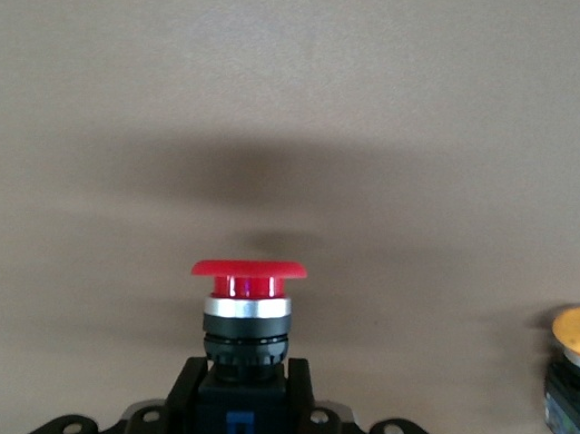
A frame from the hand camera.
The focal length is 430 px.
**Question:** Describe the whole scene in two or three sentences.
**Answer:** A red mushroom-shaped push button with a silver collar and a black body sits at the bottom of the view, with black gripper parts around its base. Part of a yellow-orange topped object shows at the right edge. Behind them is a plain greyish-beige surface with soft, blurry shadows.

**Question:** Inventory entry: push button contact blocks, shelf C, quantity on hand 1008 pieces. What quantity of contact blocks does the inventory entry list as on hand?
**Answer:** 1008 pieces

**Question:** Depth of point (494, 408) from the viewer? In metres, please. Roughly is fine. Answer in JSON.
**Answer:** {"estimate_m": 0.25}

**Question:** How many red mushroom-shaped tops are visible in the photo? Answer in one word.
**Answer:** One

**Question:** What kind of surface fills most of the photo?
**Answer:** It is a plain, smooth surface in a greyish-beige colour.

